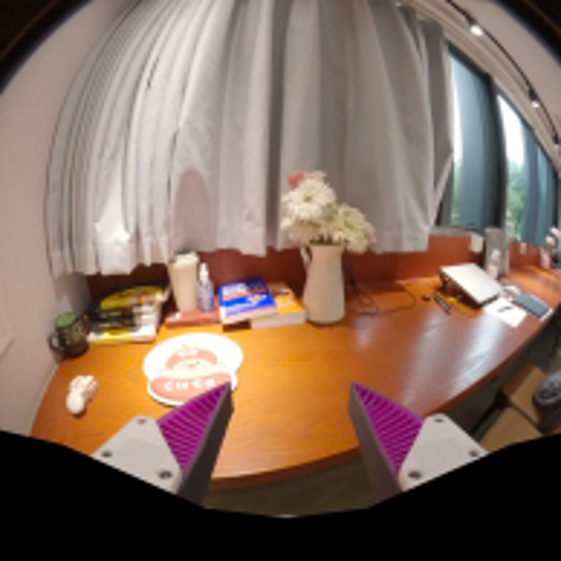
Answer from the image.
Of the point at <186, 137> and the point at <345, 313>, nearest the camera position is the point at <186, 137>.
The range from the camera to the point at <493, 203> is 114 cm.
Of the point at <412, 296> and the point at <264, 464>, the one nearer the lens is the point at <264, 464>.
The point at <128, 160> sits 45 cm from the camera.
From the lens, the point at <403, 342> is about 58 cm away.
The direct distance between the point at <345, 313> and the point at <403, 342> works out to 21 cm.
